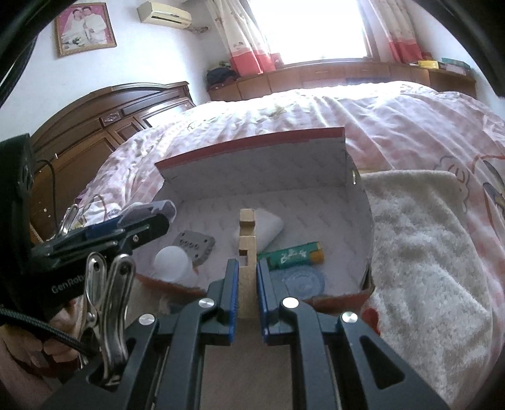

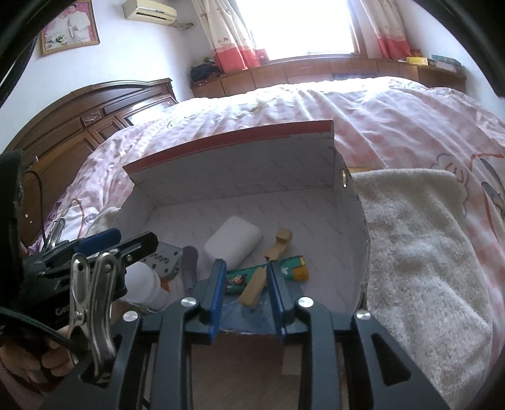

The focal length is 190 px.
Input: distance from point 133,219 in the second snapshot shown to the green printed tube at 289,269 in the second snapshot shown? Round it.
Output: approx 23 cm
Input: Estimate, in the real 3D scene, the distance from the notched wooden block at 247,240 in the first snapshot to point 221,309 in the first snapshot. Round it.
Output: Straight line: 6 cm.
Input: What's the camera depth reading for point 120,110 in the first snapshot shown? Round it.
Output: Close to 102 cm.
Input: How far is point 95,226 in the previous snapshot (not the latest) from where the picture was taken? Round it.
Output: Point 95,226 in the previous snapshot (not the latest) sits about 15 cm away.
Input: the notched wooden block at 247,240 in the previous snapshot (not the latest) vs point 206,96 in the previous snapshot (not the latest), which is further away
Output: I think point 206,96 in the previous snapshot (not the latest).
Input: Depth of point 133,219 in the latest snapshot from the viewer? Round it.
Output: It's 25 cm away.
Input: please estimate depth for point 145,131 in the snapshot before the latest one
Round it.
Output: Looks like 74 cm.
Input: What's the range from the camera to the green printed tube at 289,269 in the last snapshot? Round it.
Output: Roughly 15 cm.
